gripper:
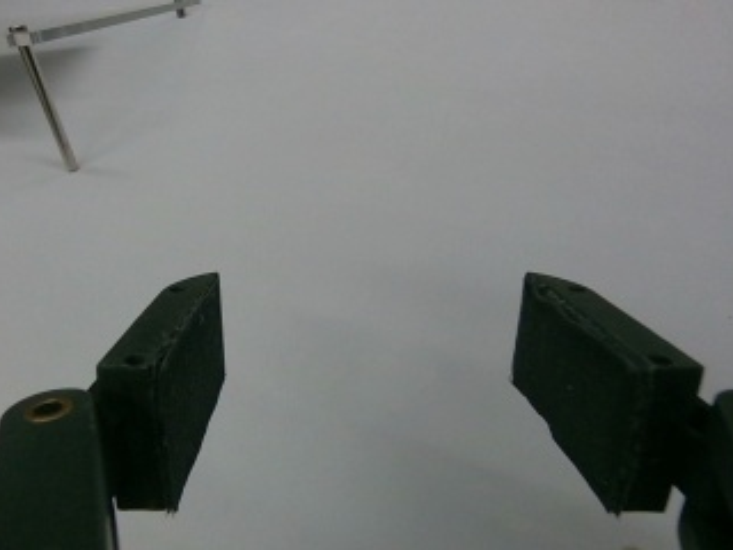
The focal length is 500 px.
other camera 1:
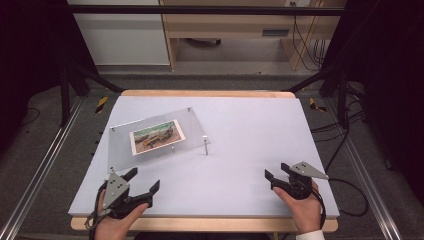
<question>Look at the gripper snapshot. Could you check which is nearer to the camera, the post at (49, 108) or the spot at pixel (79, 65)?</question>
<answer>The post at (49, 108).</answer>
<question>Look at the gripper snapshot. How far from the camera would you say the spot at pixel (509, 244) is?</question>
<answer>7.7 inches.</answer>
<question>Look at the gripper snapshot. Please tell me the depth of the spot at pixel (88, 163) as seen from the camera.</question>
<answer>10.1 inches.</answer>
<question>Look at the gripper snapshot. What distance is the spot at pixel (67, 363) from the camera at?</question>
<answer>6.5 inches.</answer>
